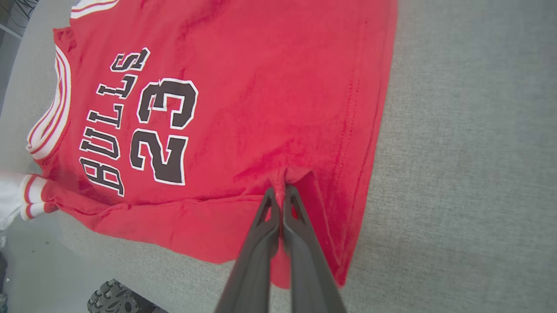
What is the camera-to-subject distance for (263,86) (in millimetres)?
160

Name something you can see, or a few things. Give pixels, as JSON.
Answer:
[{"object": "knobbed wheel", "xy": [113, 298]}]

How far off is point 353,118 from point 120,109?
220mm

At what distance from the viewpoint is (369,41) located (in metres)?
0.140

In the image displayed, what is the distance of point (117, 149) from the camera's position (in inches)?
8.05

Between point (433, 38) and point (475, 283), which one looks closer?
point (475, 283)

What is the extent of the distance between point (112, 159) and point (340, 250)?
0.727 feet

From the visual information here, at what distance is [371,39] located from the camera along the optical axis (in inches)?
5.51

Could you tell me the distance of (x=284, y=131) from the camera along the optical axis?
152 millimetres

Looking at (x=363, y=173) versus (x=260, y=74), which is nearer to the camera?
(x=363, y=173)

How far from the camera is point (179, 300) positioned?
0.575 ft

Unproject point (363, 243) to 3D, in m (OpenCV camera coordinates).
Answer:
(0.052, 0.044, 0.130)

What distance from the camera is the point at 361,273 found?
0.422ft

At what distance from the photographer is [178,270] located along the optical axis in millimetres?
182

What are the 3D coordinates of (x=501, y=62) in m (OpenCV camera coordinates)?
(0.127, -0.062, 0.115)

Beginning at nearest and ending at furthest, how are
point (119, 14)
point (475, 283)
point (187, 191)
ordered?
point (475, 283), point (187, 191), point (119, 14)

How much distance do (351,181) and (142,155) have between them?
17.9cm

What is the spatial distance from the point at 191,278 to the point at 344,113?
174 millimetres
